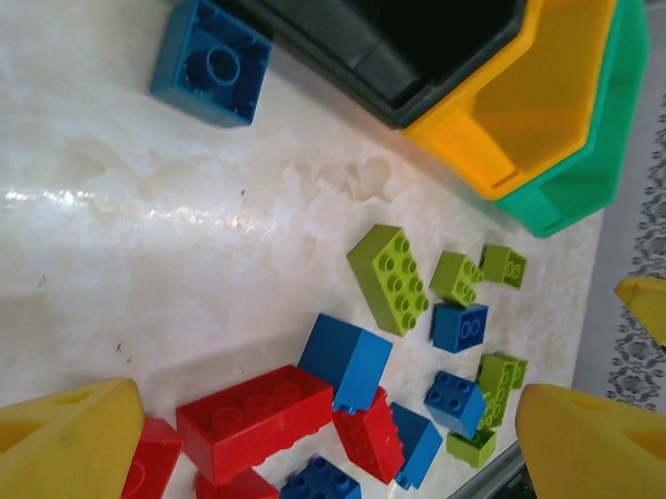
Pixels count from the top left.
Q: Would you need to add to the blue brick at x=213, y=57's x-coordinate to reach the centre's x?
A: yes
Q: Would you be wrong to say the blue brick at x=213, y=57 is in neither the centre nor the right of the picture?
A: no
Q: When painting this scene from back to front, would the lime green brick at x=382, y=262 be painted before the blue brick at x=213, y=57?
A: yes
